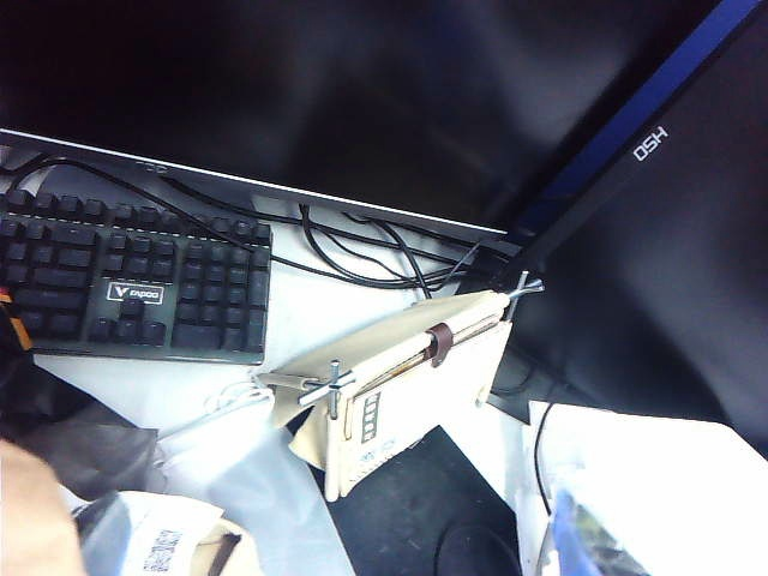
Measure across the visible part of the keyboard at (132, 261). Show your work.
True size ≈ 13.7 cm
Edges: (128, 356), (136, 205)
Apparent size = √((136 − 128)² + (356 − 205)²) = 151 px
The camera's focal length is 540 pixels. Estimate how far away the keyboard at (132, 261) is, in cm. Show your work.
Distance = focal length × true size / apparent size = 540 × 13.7 / 151 = 49.0 cm
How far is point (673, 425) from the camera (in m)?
0.493
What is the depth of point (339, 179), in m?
0.440
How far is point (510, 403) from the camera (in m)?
0.593
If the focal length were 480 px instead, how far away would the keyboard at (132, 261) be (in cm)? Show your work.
Distance = focal length × true size / apparent size = 480 × 13.7 / 151 = 43.5 cm
